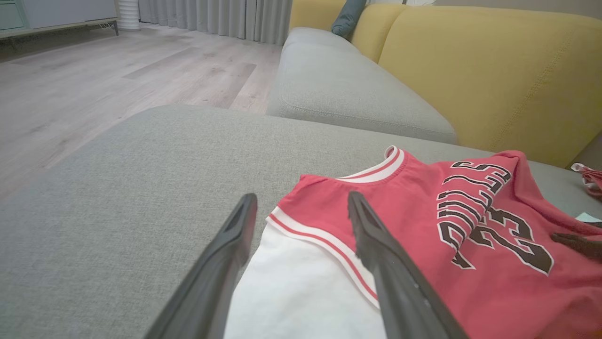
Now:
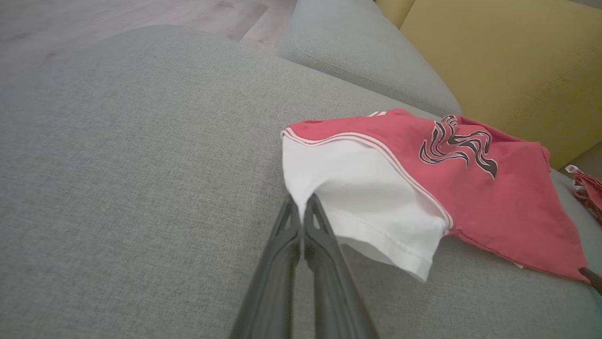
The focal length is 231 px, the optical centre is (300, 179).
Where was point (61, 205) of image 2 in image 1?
[74, 306]
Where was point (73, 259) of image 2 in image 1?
out of view
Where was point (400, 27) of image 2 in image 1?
[378, 61]
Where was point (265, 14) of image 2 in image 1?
[254, 71]
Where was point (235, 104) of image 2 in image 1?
[230, 173]
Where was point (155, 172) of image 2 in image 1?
[159, 257]
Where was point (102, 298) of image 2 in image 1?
out of view
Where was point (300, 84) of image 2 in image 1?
[290, 139]
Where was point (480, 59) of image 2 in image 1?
[459, 77]
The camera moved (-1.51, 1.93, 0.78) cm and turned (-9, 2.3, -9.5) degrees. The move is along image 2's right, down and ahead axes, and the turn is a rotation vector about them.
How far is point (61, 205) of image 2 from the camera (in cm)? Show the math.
In image 1: (74, 306)
Lens distortion: too large to triangulate
Depth ≈ 14.0 cm
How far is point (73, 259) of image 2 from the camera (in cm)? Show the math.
In image 1: out of view, so can't triangulate
Depth ≈ 12.6 cm
